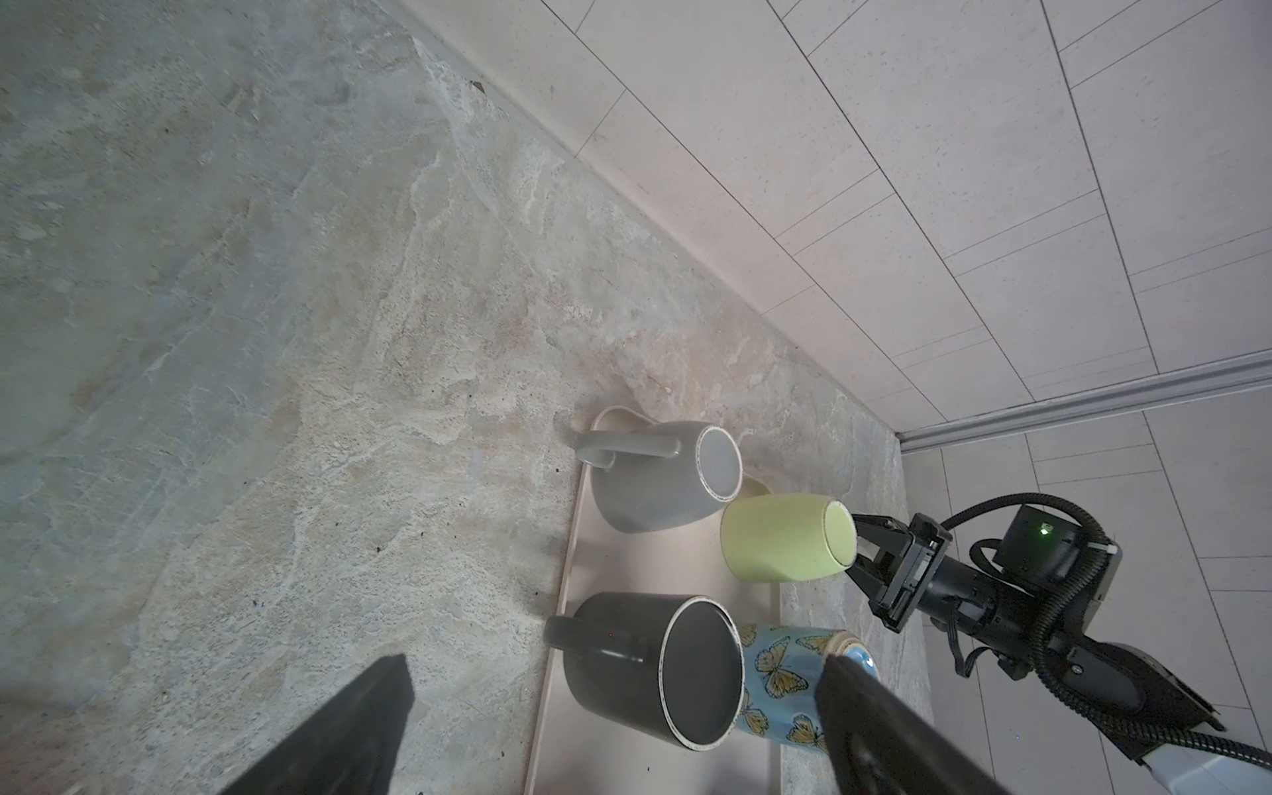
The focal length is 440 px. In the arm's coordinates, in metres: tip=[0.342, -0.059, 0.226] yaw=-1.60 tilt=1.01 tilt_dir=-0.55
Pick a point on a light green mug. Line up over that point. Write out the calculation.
Light green mug: at (788, 536)
Spot straight below the gripper: (370, 635)
Gap right in the image: about 0.318 m
Gap up in the image: about 0.066 m
Image right, in the arm's axes = (cos(yaw), sin(yaw)) = (cos(-1.60), sin(-1.60)) = (-0.029, -1.000)
Image up, in the arm's axes = (-sin(yaw), cos(yaw)) = (1.000, -0.029)
Move = gap right * image right + gap up * image up = 0.318 * (-0.029, -1.000) + 0.066 * (1.000, -0.029) = (0.057, -0.320) m
Goal = tip + move = (0.342, -0.059) + (0.057, -0.320) = (0.399, -0.379) m
Distance to move = sqrt(0.057^2 + (-0.320)^2) = 0.325 m
Already lined up (within 0.02 m)? 0.325 >= 0.02, so no
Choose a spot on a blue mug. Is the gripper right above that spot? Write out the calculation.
Blue mug: at (784, 652)
Spot straight below the gripper: (370, 635)
Gap right in the image: about 0.292 m
Gap up in the image: about -0.021 m
Image right, in the arm's axes = (cos(yaw), sin(yaw)) = (cos(-1.60), sin(-1.60)) = (-0.029, -1.000)
Image up, in the arm's axes = (-sin(yaw), cos(yaw)) = (1.000, -0.029)
Move = gap right * image right + gap up * image up = 0.292 * (-0.029, -1.000) + (-0.021) * (1.000, -0.029) = (-0.029, -0.291) m
Goal = tip + move = (0.342, -0.059) + (-0.029, -0.291) = (0.313, -0.350) m
Distance to move = sqrt((-0.029)^2 + (-0.291)^2) = 0.292 m
Lined up (within 0.02 m)? 0.292 >= 0.02, so no
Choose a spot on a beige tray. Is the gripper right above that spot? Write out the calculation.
Beige tray: at (589, 757)
Spot straight below the gripper: (370, 635)
Gap right in the image: about 0.155 m
Gap up in the image: about -0.080 m
Image right, in the arm's axes = (cos(yaw), sin(yaw)) = (cos(-1.60), sin(-1.60)) = (-0.029, -1.000)
Image up, in the arm's axes = (-sin(yaw), cos(yaw)) = (1.000, -0.029)
Move = gap right * image right + gap up * image up = 0.155 * (-0.029, -1.000) + (-0.080) * (1.000, -0.029) = (-0.084, -0.153) m
Goal = tip + move = (0.342, -0.059) + (-0.084, -0.153) = (0.258, -0.212) m
Distance to move = sqrt((-0.084)^2 + (-0.153)^2) = 0.175 m
Lined up (within 0.02 m)? 0.175 >= 0.02, so no
